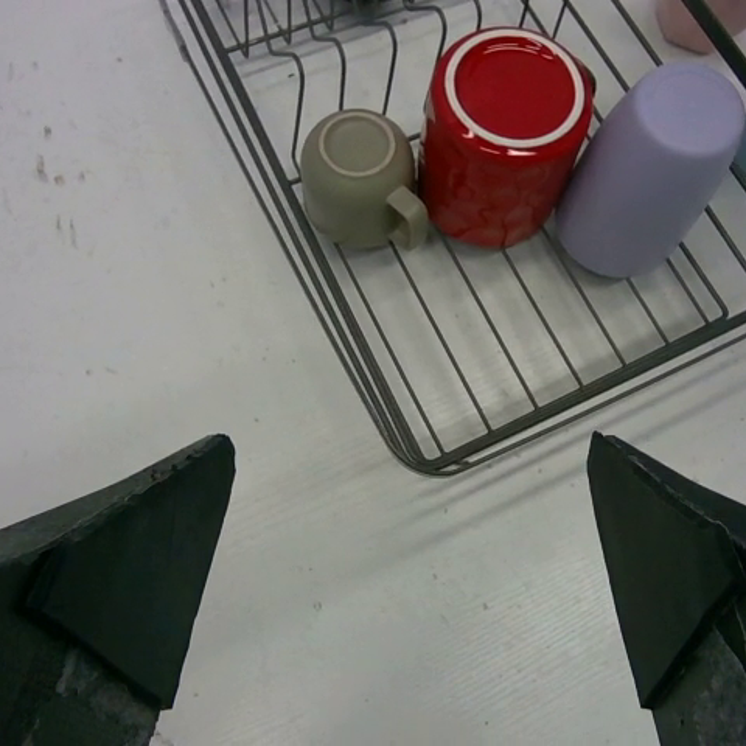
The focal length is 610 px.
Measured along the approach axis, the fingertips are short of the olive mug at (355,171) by 206 mm.
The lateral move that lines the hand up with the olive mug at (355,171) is 33 mm to the left.
